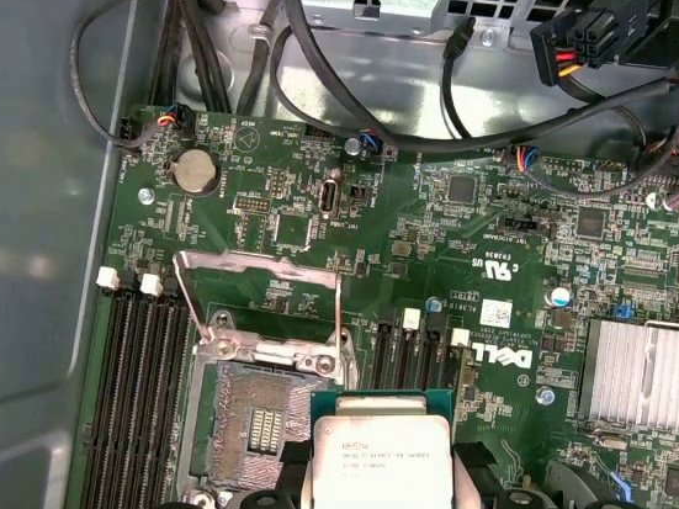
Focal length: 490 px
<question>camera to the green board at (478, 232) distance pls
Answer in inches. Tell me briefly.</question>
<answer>9 inches.</answer>
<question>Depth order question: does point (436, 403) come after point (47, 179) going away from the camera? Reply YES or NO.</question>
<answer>NO</answer>
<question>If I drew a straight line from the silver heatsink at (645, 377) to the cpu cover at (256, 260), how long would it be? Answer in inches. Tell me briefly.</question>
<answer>They're about 7 inches apart.</answer>
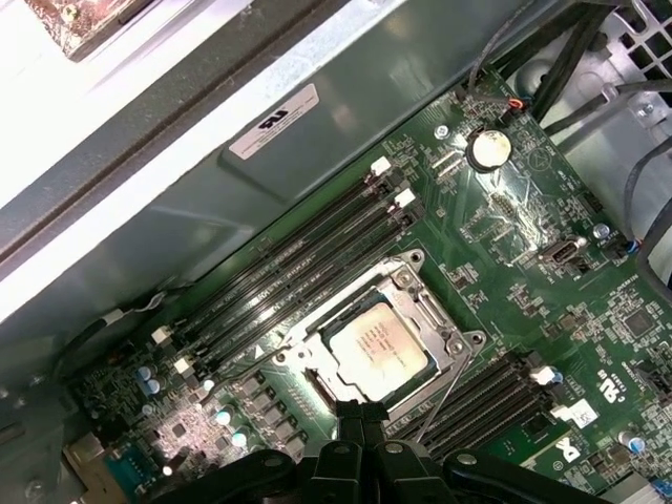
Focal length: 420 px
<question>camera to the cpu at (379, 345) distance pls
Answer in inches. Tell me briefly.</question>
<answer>9 inches.</answer>
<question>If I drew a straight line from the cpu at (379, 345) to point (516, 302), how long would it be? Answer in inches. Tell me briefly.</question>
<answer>They're about 3 inches apart.</answer>
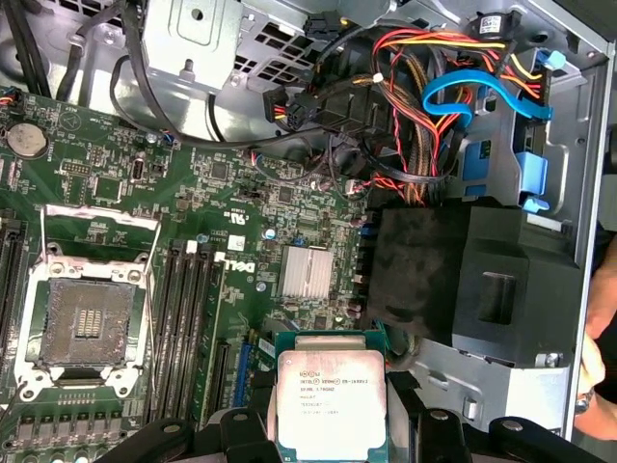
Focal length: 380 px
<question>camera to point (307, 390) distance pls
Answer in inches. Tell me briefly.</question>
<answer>6 inches.</answer>
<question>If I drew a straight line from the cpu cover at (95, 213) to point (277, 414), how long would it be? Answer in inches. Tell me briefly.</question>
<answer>They're about 8 inches apart.</answer>
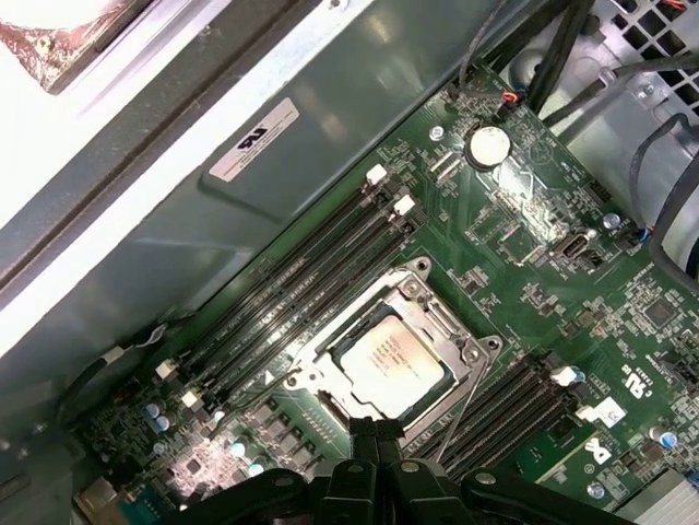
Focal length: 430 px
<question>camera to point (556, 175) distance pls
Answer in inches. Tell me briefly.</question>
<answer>9 inches.</answer>
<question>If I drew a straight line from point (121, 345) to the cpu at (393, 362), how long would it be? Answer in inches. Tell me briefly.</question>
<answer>They're about 5 inches apart.</answer>
